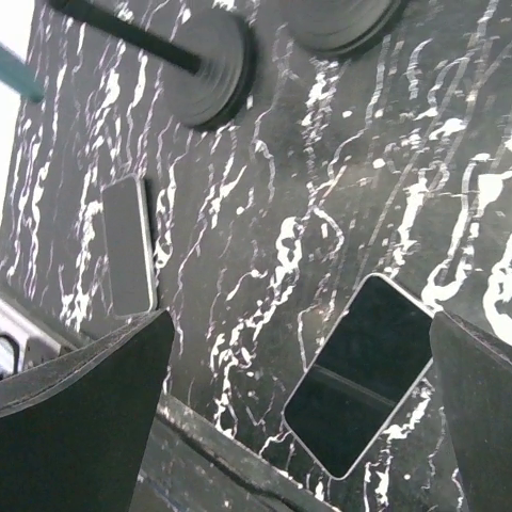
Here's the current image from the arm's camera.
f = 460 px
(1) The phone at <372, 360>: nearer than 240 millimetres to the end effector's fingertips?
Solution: yes
